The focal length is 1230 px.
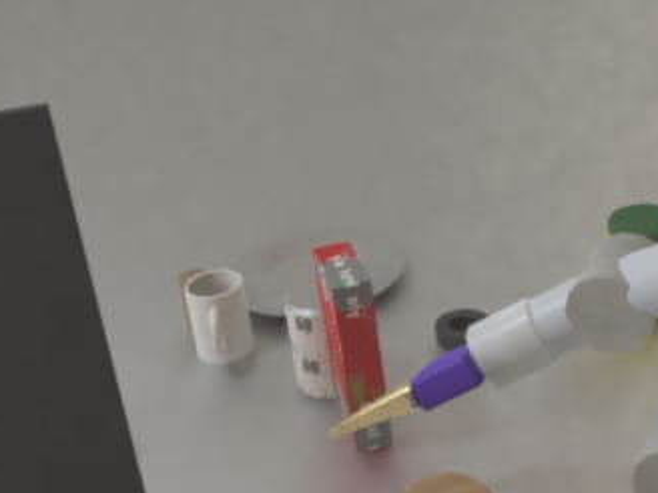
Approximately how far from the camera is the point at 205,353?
4.612ft

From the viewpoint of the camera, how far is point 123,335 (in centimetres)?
149.1

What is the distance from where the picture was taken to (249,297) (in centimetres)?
150.8

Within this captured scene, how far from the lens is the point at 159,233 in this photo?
1735mm

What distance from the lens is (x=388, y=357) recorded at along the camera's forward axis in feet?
4.485

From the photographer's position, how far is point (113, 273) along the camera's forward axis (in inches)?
64.70

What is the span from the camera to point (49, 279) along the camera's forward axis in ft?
2.789

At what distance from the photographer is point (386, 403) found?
3.515 feet
